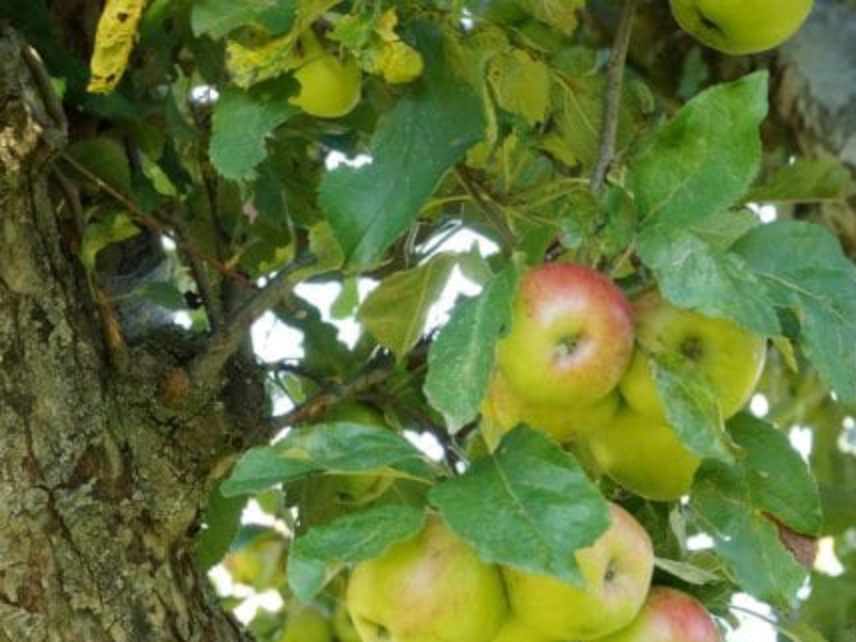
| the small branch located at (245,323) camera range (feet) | 5 |
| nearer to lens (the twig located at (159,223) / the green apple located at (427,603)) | green apple |
